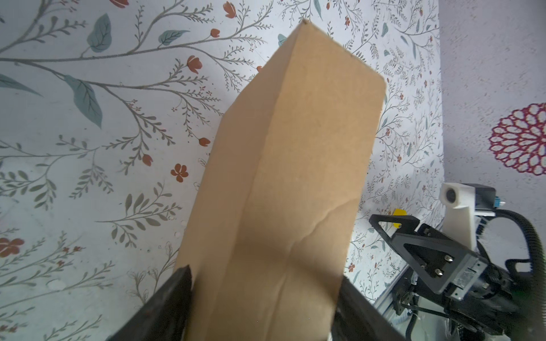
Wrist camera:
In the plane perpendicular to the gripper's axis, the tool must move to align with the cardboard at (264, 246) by 0.1 centimeters right and 3.6 centimeters up.
